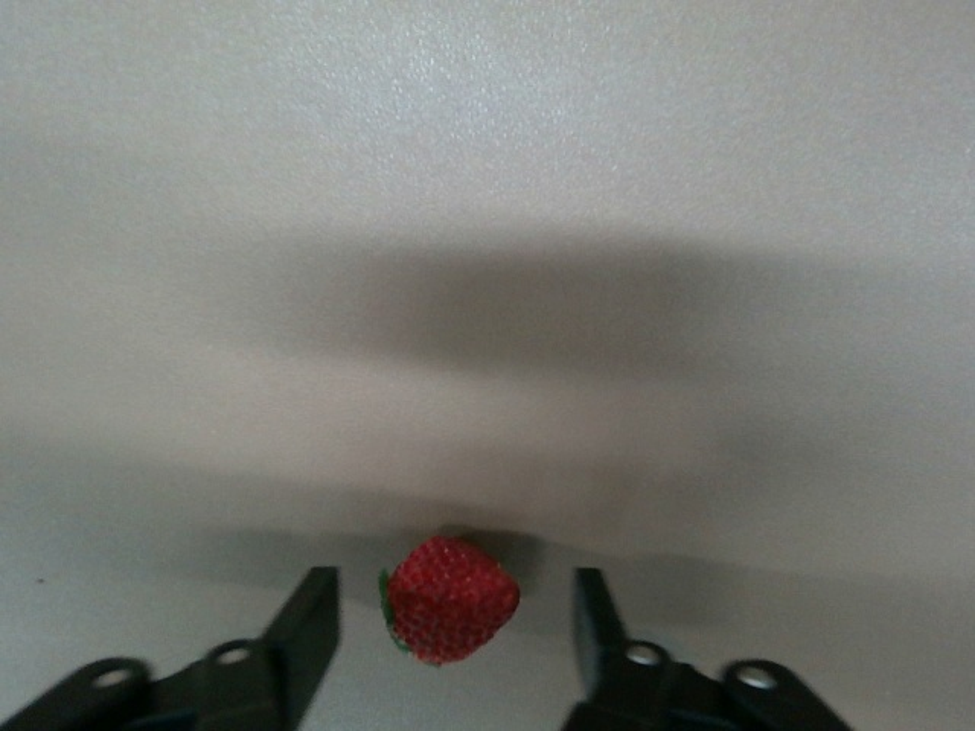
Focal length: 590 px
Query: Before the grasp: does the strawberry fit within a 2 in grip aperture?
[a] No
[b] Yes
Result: [b] Yes
